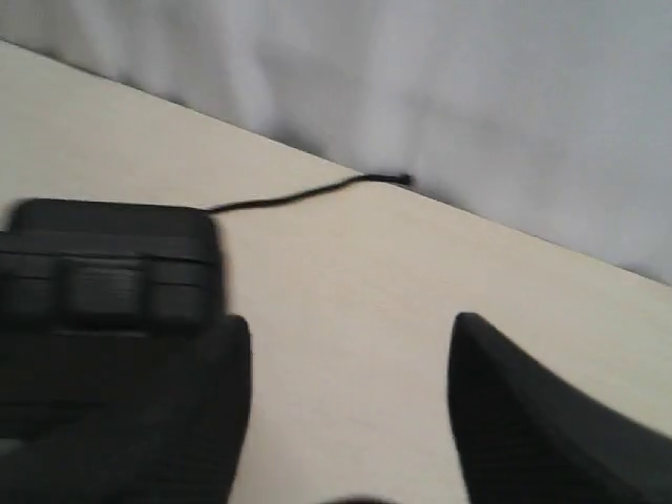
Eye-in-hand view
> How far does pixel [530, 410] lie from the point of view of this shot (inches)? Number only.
3.0
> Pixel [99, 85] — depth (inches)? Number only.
27.5
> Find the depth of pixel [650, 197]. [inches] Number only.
19.5
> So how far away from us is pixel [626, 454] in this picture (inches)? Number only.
2.5
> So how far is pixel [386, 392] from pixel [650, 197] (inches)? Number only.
12.2
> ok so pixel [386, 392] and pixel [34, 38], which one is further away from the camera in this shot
pixel [34, 38]
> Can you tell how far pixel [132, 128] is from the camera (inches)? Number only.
25.4
